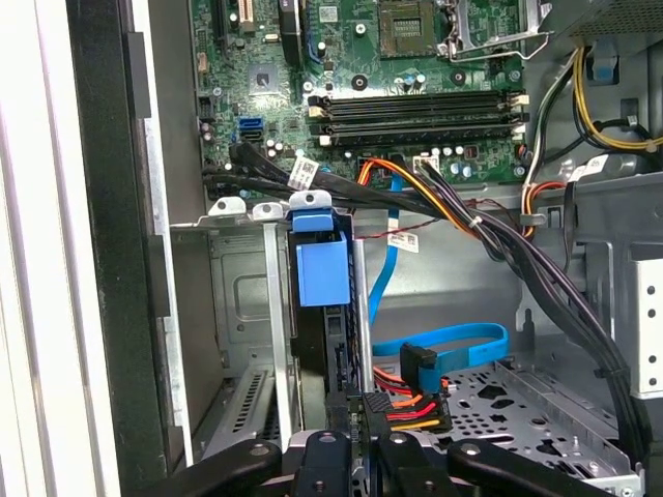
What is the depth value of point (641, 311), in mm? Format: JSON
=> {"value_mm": 174}
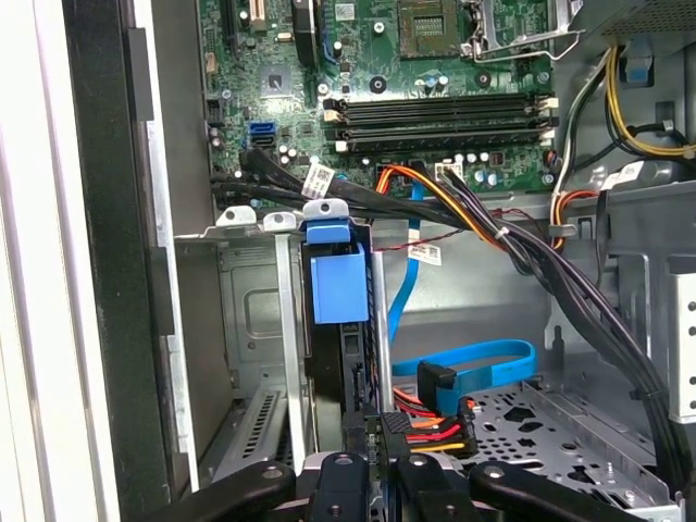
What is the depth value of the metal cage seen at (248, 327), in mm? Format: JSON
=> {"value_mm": 323}
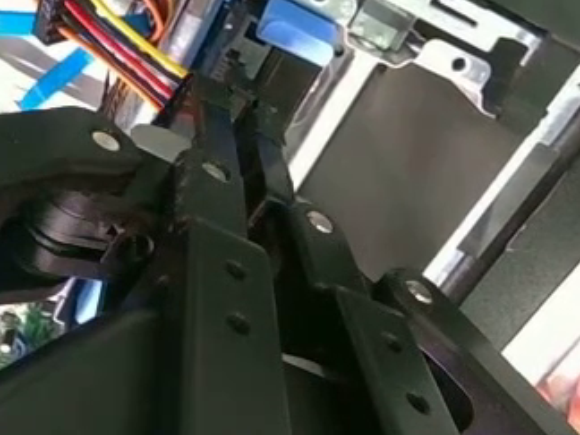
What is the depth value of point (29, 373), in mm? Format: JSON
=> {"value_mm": 72}
